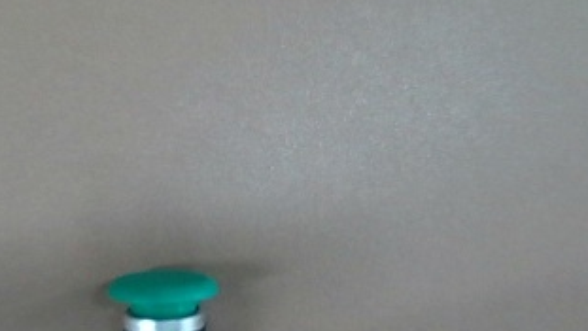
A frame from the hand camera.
Estimate the physical length of the green-capped button from the picture.
about 36 millimeters

